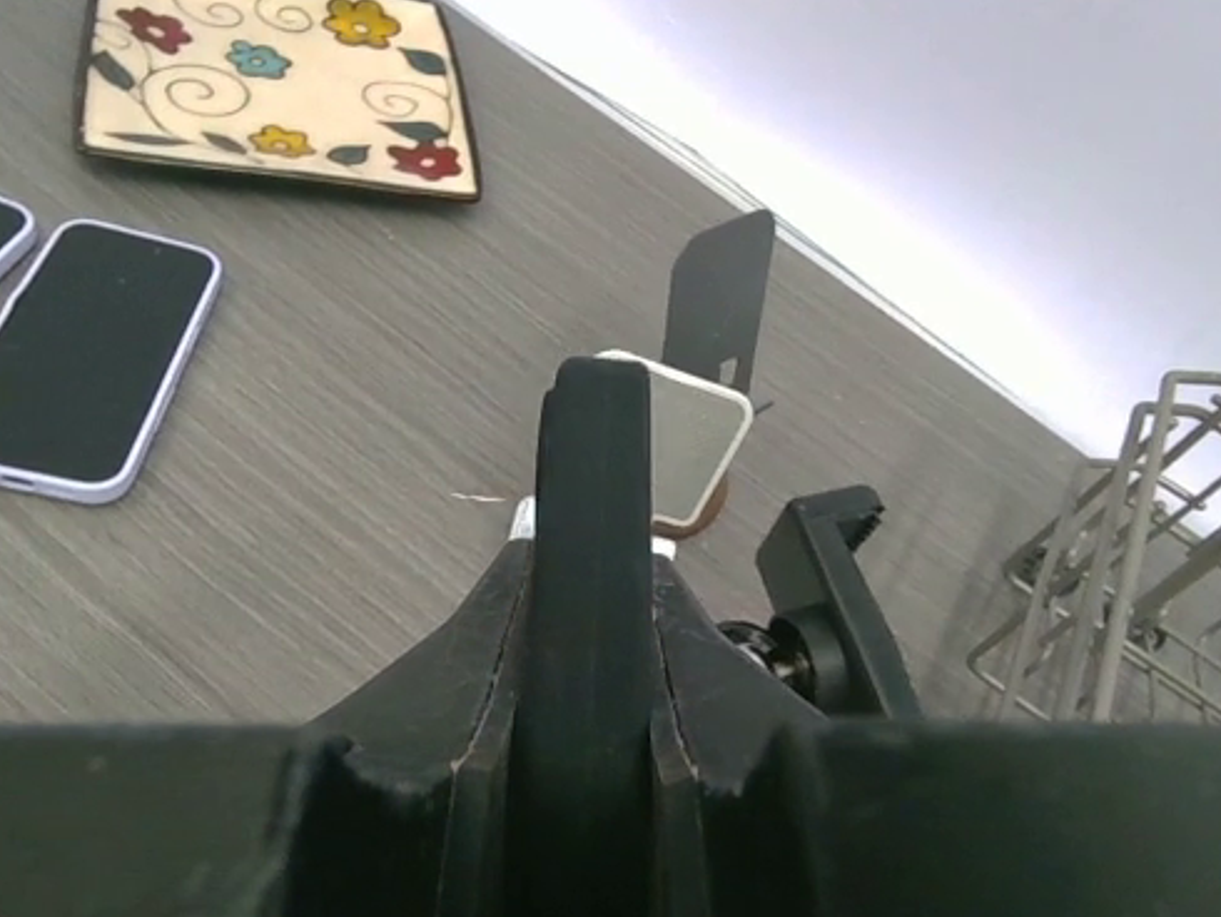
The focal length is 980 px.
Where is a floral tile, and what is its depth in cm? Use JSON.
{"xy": [228, 63], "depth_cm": 56.4}
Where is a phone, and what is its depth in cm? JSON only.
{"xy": [56, 409], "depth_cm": 39.1}
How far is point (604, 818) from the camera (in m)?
0.08
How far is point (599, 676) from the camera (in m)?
0.09
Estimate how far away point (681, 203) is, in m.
0.65
